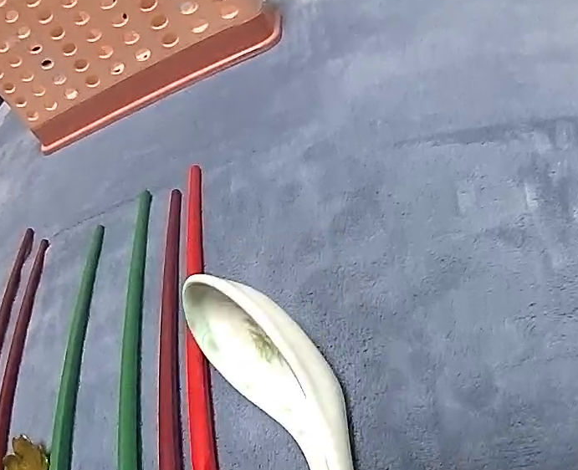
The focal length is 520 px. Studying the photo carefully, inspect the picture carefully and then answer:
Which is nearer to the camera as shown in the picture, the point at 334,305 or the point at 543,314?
the point at 543,314

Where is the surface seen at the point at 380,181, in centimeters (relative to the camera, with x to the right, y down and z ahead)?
(3.2, -2.0, 18.6)

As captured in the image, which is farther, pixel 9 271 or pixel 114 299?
pixel 9 271

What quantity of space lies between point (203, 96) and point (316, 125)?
9.5 cm

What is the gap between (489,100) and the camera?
0.643ft

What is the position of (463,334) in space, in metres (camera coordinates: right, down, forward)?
(0.047, 0.026, 0.133)

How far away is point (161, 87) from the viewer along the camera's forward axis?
315 mm

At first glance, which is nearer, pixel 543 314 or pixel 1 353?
pixel 543 314

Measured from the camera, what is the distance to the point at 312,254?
6.86 inches

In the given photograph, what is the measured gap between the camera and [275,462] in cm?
13.0

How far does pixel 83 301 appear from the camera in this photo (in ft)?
0.683

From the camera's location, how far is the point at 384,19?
0.278m

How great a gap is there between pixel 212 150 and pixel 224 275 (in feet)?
0.270

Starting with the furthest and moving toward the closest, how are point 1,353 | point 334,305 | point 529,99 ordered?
point 1,353
point 529,99
point 334,305

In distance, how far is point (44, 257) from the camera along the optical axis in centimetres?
25.2

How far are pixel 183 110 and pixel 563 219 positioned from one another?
0.214 metres

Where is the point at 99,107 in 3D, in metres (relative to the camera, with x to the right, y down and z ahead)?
(-0.124, -0.090, 0.322)

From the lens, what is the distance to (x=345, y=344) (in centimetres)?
14.6

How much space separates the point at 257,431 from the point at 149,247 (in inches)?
4.11

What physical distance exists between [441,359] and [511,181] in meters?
0.070

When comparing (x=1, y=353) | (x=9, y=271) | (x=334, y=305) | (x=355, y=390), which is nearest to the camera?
(x=355, y=390)

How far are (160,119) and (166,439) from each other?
7.90 inches

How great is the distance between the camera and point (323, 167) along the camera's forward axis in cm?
20.3
